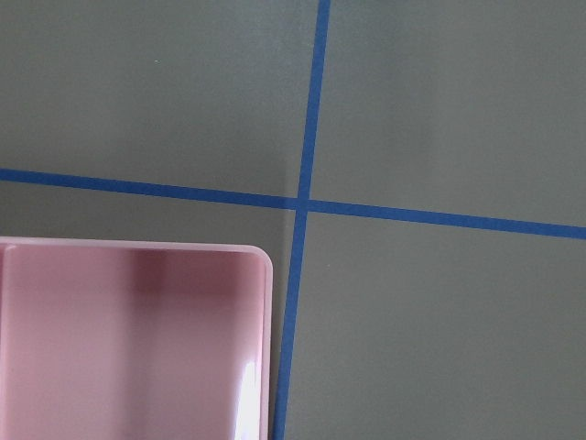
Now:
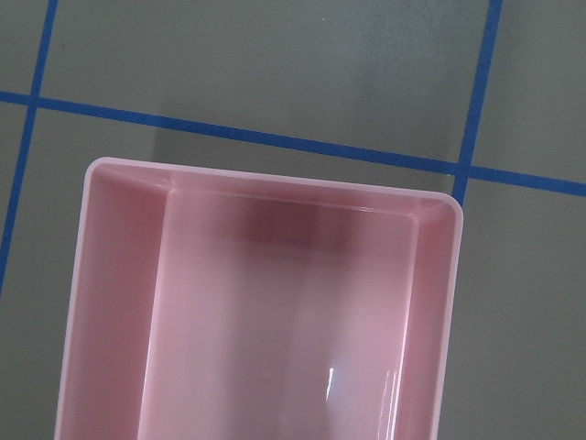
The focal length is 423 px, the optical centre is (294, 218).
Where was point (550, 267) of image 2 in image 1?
[387, 289]
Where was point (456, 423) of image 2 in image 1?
out of view
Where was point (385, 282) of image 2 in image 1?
[238, 320]
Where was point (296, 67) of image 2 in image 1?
[132, 111]
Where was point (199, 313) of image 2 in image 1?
[50, 372]
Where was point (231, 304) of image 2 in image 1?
[83, 360]
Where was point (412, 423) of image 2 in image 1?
out of view
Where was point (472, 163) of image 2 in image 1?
[311, 197]
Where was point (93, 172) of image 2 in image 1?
out of view
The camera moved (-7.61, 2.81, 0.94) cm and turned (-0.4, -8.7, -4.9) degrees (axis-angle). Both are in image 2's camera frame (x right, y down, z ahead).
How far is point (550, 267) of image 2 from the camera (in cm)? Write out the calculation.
In image 1: (387, 289)
Lens distortion: small
Without the rotation = (387, 289) rotated by (0.4, 8.7, 4.9) degrees = (450, 300)
Parallax in x = 450 − 550 = -100 px
Pixels from centre = 450 − 294 = 156 px
Depth = (focal length × move right − pixels from centre × move ahead) / parallax = (423 × (-7.61) − 156 × 0.94) / (-100) = (-3219.03 − 146.64) / (-100) = -3365.67 / (-100) = 33.7 cm
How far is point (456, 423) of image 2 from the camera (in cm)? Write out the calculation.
In image 1: out of view, so can't triangulate
Depth by eye ≈ 34.6 cm
